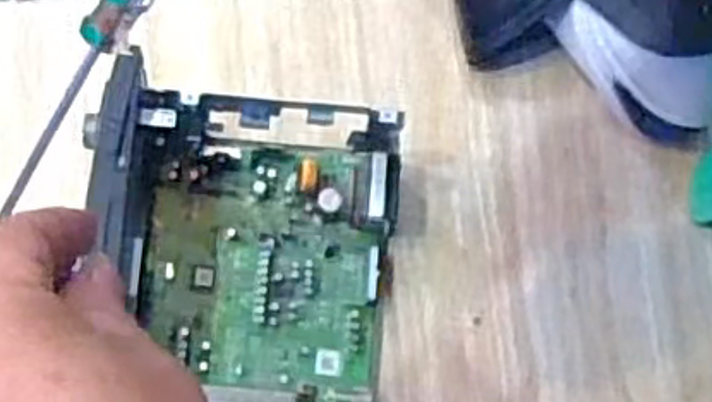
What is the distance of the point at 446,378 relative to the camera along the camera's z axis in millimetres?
680

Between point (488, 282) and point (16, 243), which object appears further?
point (488, 282)

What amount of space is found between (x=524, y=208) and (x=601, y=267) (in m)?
0.06

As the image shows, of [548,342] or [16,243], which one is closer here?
[16,243]

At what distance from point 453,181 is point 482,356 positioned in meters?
0.12

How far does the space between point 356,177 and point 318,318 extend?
3.68 inches

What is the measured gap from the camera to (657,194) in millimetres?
715

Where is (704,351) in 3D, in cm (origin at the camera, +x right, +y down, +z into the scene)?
(22.4, 9.7, 69.8)

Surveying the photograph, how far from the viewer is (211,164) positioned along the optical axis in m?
0.67

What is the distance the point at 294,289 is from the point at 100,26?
425mm

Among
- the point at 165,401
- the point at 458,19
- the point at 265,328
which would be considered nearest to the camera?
the point at 165,401

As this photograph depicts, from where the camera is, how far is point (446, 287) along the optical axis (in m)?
0.69

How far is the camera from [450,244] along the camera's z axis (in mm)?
699

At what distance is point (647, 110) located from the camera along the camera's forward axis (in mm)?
681

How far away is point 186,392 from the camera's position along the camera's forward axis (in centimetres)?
25.2

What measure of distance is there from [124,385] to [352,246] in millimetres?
446

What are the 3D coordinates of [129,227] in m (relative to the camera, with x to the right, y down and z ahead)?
(-0.130, 0.015, 0.601)

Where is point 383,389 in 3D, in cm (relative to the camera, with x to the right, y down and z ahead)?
(1.7, 11.9, 67.1)

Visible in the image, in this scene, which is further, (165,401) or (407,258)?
(407,258)

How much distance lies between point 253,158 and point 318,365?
0.14 metres

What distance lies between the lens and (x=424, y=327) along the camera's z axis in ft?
2.25

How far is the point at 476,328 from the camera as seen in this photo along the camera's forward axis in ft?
2.26

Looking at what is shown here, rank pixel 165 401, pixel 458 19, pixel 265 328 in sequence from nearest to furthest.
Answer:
pixel 165 401
pixel 265 328
pixel 458 19
